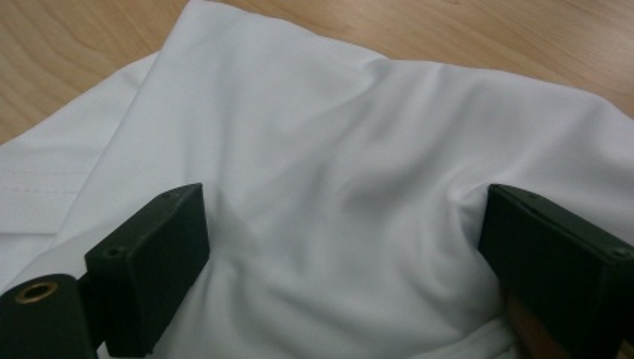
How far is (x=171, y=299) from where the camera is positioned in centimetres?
6.9

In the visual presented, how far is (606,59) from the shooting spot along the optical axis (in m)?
0.16

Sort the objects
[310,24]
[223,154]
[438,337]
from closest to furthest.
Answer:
[438,337], [223,154], [310,24]

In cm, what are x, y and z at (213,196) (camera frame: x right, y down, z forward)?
(-3.0, 0.5, 9.3)

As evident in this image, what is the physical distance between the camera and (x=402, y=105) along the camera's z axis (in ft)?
0.34

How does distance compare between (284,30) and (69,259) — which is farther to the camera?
(284,30)

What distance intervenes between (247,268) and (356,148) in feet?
0.15

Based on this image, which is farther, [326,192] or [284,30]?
[284,30]

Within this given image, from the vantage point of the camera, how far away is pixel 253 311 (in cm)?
8.0

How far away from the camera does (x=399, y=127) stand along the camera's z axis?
0.10 meters

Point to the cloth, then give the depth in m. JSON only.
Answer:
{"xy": [329, 172], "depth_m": 0.095}

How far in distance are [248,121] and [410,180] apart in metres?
0.05

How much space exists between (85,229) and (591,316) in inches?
4.64

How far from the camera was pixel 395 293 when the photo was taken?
8.0 cm

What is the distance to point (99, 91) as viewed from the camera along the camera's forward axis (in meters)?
0.12

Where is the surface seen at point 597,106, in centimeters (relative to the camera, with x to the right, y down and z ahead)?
(8.9, -2.3, 10.2)

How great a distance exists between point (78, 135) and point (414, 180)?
0.11 meters

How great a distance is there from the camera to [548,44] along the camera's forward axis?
16.1 centimetres
